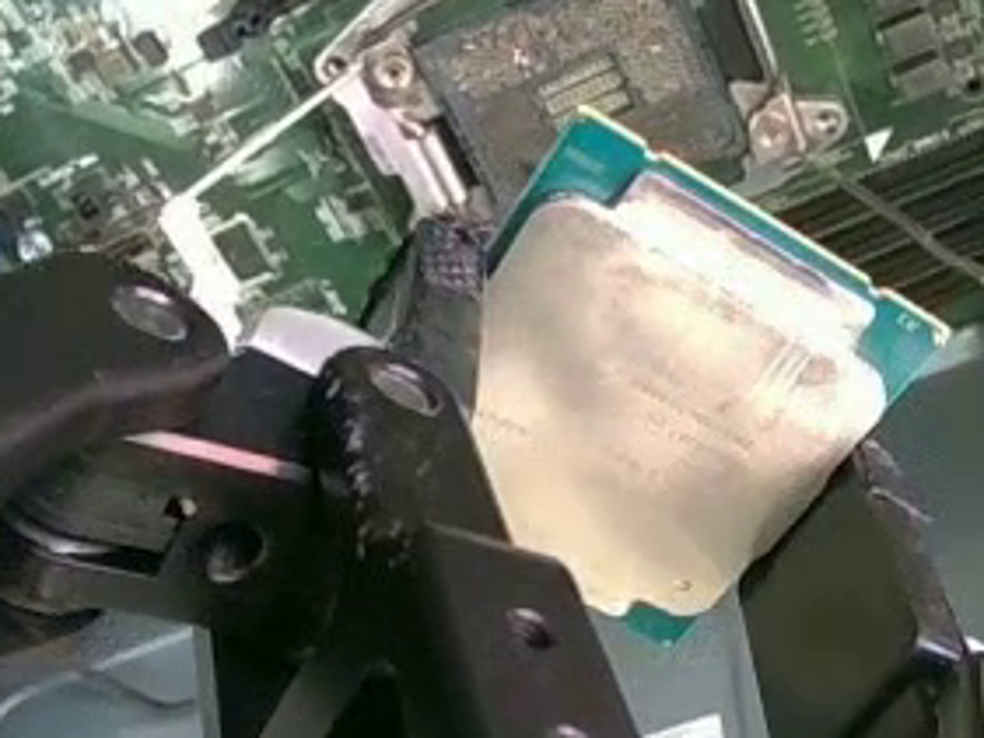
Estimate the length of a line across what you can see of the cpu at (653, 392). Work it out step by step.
Real span: about 4.3 cm
Edges: (483, 286), (819, 496)
Apparent span = sqrt((819 - 483)^2 + (496 - 286)^2) = 396 px
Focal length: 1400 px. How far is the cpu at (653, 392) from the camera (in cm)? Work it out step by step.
Distance from the camera = focal length * real span / apparent span = 1400 * 4.3 / 396 = 15.2 cm
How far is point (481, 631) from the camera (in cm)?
8.4
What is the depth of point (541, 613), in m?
0.089
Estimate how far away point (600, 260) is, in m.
0.135
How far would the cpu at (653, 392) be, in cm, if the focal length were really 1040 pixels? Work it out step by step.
Distance from the camera = focal length * real span / apparent span = 1040 * 4.3 / 396 = 11.3 cm
